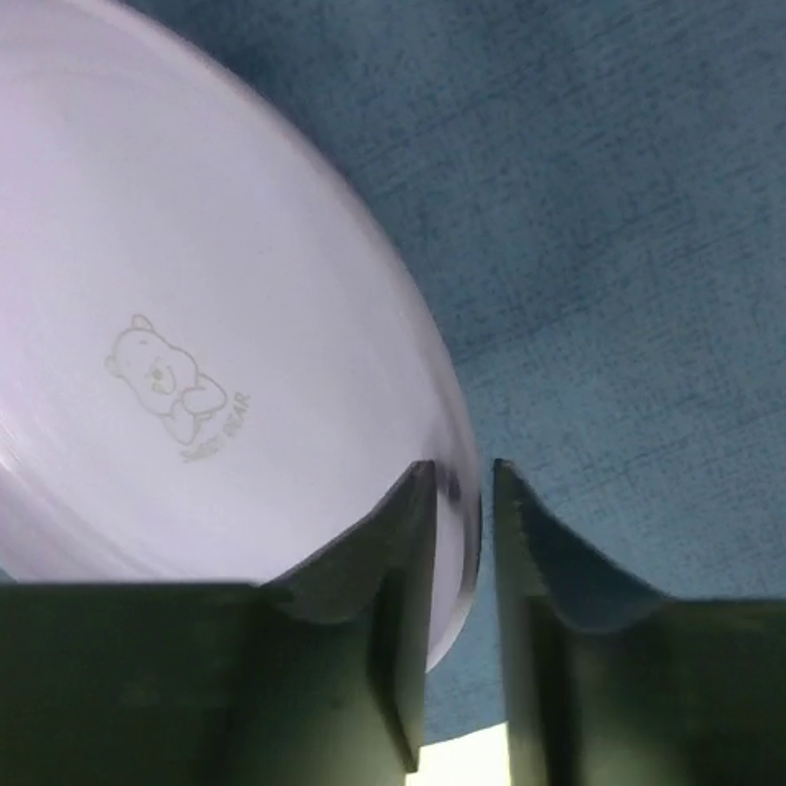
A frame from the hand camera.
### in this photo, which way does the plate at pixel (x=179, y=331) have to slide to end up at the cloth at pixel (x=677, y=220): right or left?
right

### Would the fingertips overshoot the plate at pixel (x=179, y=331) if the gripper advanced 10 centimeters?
yes

